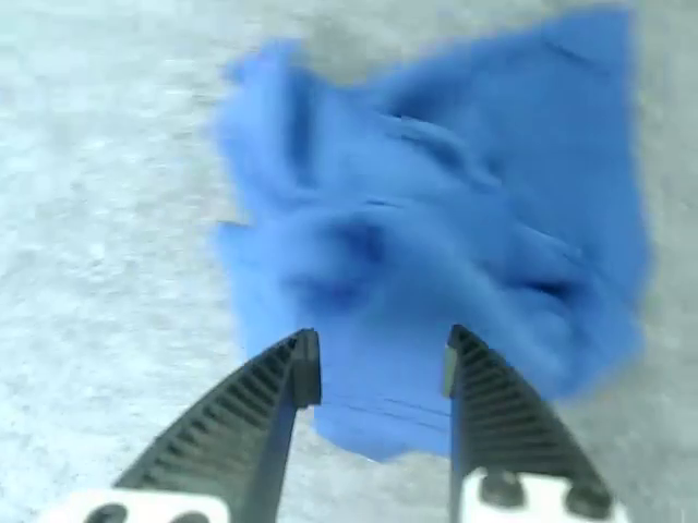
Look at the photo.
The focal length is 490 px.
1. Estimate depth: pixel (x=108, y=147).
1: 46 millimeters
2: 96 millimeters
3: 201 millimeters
3
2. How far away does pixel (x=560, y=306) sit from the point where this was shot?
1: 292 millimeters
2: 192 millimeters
2
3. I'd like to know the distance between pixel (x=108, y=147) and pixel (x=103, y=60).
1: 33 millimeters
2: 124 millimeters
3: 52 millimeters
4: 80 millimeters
1
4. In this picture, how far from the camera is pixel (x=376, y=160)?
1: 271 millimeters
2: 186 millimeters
2
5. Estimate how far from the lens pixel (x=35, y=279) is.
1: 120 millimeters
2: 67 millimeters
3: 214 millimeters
3
